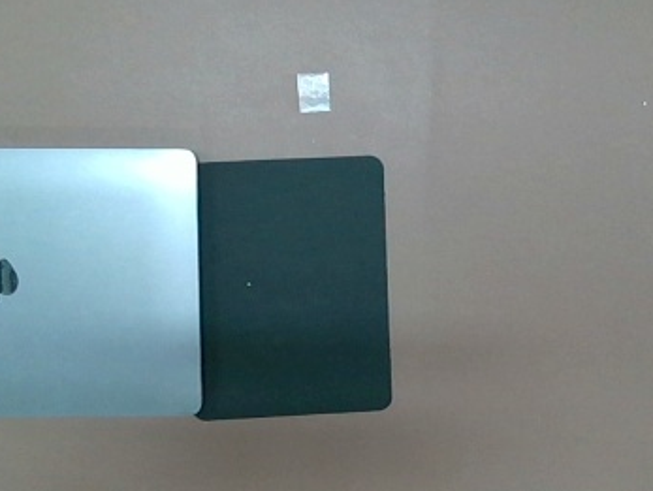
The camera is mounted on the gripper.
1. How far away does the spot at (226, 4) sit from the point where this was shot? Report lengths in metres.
about 0.565 metres
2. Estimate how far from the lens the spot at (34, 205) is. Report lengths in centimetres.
about 55.9 centimetres
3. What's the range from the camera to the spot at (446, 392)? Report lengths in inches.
about 23.5 inches
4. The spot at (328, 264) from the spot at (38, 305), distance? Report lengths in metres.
about 0.227 metres
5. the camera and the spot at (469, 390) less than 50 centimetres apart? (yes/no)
no
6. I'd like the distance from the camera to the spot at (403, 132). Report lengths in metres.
about 0.577 metres
